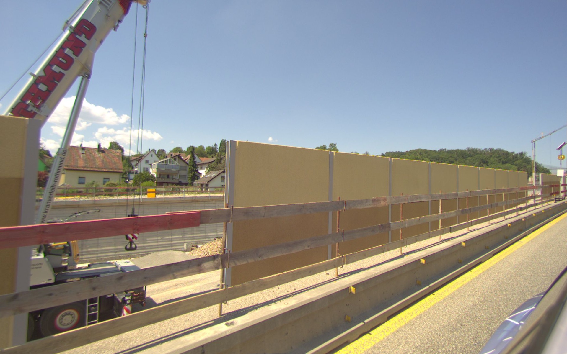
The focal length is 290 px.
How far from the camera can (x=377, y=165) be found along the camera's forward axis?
49.6 feet

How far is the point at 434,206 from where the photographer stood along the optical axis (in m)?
19.3

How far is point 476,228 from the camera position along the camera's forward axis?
855cm

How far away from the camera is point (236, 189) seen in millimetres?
9710

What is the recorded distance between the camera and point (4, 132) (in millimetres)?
6110

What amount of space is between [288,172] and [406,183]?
30.1 ft

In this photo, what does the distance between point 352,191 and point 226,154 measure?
6758mm

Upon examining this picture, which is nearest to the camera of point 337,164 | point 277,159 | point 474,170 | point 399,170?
point 277,159

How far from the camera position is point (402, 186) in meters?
16.7

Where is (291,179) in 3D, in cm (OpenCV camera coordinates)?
(44, 22, 1126)

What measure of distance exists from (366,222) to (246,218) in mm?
6990

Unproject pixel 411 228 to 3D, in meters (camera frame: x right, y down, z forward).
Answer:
(7.78, 3.12, 17.30)

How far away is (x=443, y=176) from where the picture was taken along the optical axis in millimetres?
20358

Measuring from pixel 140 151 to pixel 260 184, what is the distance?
6327 mm

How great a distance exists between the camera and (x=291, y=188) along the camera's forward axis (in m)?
11.2

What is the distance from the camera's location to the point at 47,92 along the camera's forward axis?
35.3ft

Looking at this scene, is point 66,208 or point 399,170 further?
point 66,208

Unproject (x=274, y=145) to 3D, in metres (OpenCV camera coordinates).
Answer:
(-0.20, -1.00, 10.75)

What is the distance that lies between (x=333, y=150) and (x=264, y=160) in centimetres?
383

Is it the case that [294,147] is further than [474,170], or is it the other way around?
[474,170]

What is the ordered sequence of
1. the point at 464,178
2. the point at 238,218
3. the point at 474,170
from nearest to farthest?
1. the point at 238,218
2. the point at 464,178
3. the point at 474,170

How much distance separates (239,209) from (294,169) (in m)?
2.84

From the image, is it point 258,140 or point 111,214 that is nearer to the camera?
point 258,140
